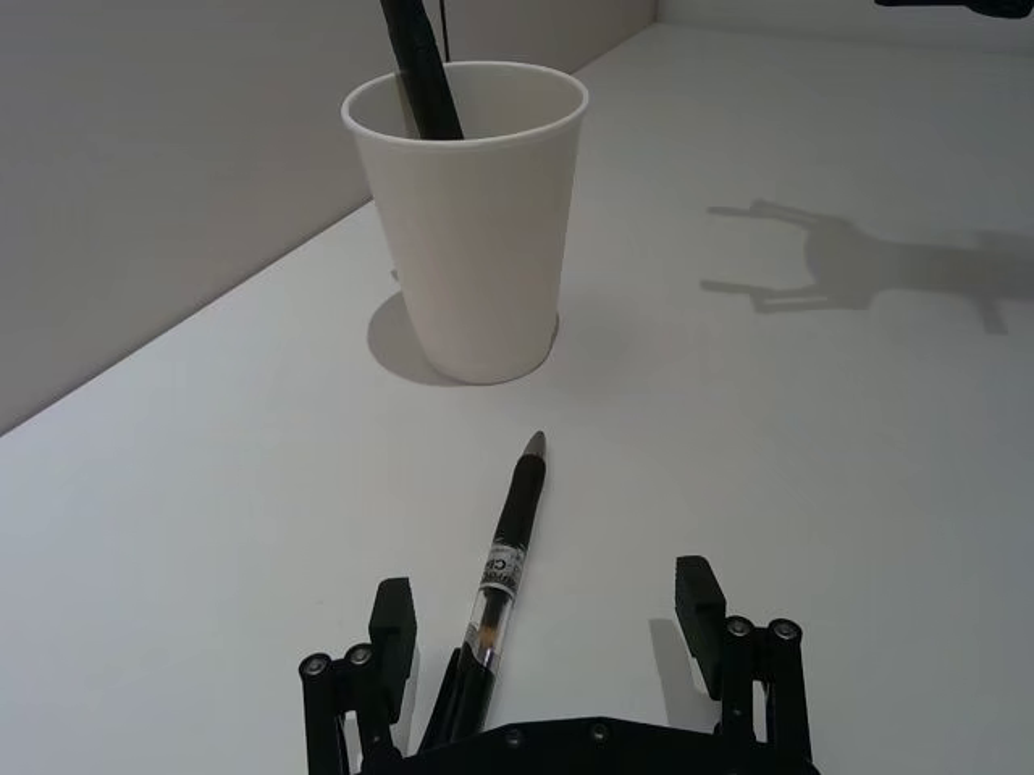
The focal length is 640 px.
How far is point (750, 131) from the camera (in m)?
0.50
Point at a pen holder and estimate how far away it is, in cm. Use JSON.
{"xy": [472, 209], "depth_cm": 21.5}
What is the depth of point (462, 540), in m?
0.22
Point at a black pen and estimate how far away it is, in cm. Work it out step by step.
Pixel: (411, 33)
Edge pixels: (401, 75), (441, 63)
Size in pixels = √((441 - 401)² + (75 - 63)²) = 42 px
Actual size ≈ 1.6 cm
Depth = focal length × actual size / size in pixels = 640 × 1.6 / 42 = 24.4 cm
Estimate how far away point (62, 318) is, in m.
0.28
